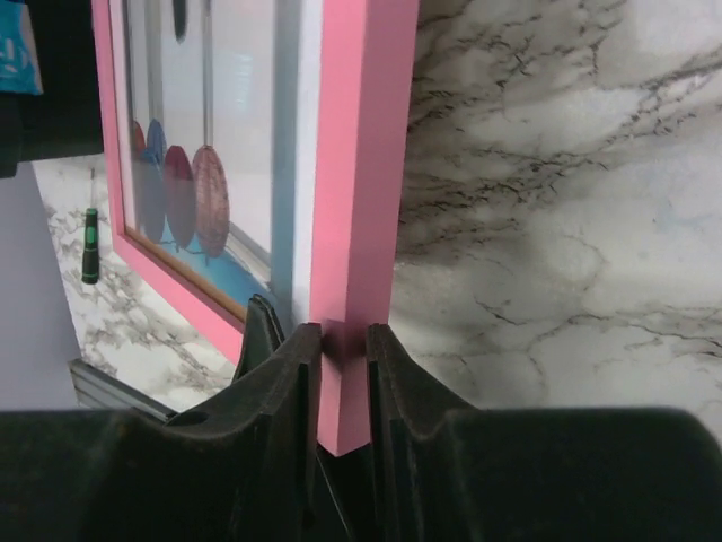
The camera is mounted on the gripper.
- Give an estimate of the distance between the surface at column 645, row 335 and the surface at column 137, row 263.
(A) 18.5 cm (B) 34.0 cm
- B
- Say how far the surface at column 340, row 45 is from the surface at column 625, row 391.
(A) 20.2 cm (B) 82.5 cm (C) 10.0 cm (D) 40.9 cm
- A
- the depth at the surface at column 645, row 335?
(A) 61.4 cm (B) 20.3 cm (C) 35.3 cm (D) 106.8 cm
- B
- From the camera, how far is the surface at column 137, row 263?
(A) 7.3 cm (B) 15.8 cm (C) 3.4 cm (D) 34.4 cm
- D
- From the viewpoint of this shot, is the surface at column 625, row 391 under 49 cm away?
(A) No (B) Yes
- B
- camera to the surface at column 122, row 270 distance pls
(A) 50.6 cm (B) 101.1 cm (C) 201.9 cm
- A
